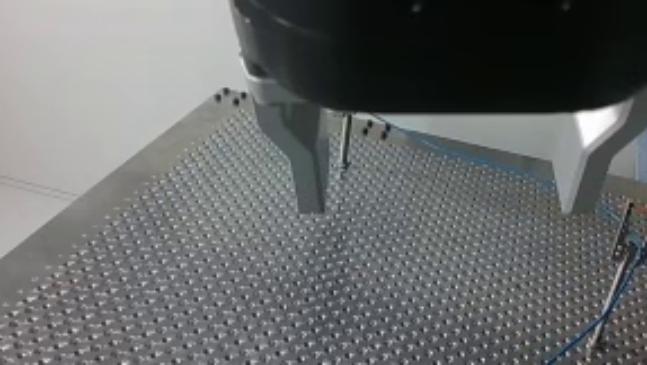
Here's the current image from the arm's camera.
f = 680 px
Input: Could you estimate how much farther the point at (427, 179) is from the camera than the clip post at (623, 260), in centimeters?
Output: Measured from the camera, the point at (427, 179) sits behind the clip post at (623, 260) by 31.3 centimeters.
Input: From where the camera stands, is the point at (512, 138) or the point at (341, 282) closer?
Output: Comparing how far the point at (512, 138) and the point at (341, 282) are from the camera, the nearer is the point at (341, 282).
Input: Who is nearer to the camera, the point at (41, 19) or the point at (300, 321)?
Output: Comparing the point at (41, 19) and the point at (300, 321), the smaller distance from the camera belongs to the point at (300, 321).
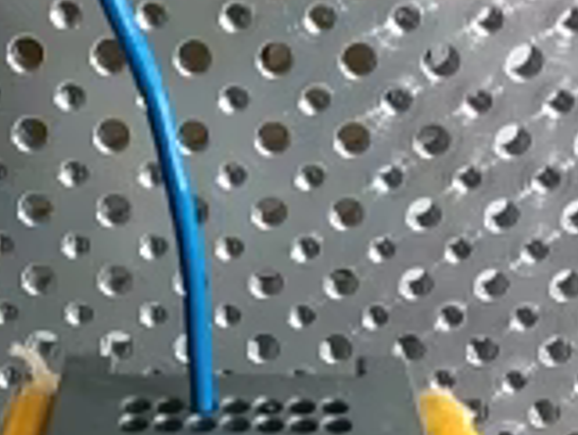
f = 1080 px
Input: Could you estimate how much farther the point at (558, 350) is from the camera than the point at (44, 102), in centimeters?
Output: Measured from the camera, the point at (558, 350) sits behind the point at (44, 102) by 4.3 centimeters.
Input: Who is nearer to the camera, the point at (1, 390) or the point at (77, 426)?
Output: Comparing the point at (1, 390) and the point at (77, 426), the smaller distance from the camera belongs to the point at (77, 426).
